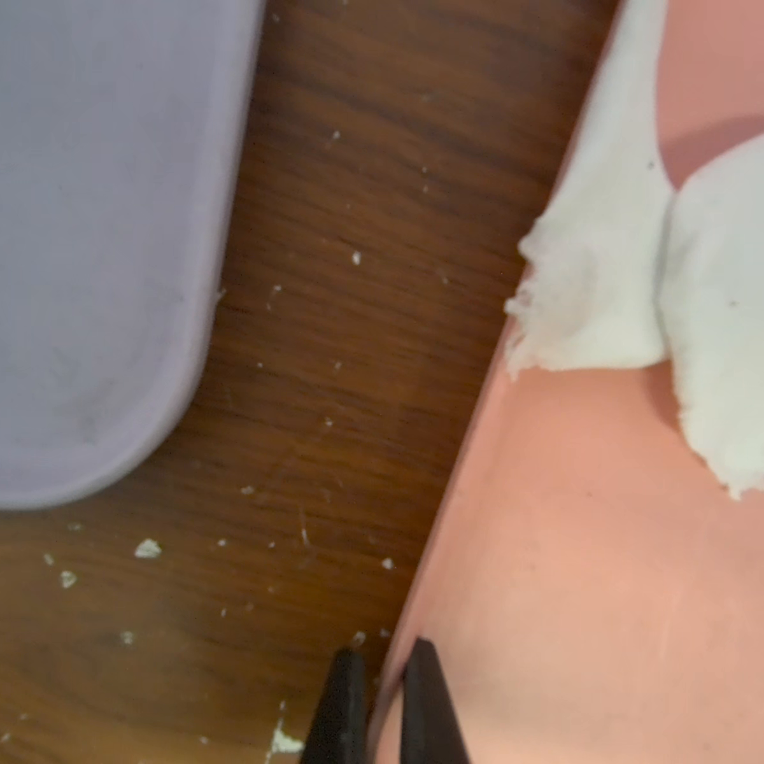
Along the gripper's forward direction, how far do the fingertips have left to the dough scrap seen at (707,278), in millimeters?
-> 21 mm.
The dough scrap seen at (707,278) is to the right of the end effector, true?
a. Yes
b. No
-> a.
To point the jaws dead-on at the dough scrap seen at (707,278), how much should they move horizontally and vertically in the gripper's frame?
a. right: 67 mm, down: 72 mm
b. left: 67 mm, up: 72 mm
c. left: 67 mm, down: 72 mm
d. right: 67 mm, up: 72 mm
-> d.
